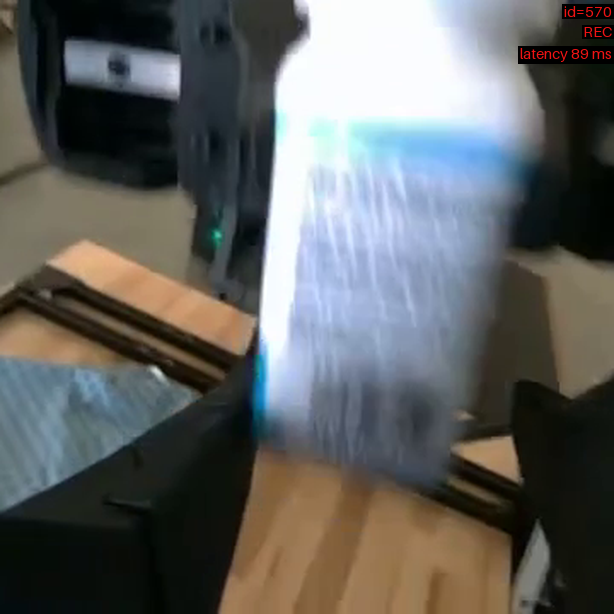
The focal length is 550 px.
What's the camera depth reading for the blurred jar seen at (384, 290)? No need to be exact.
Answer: 3 in
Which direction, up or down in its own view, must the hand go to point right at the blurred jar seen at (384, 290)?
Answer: up
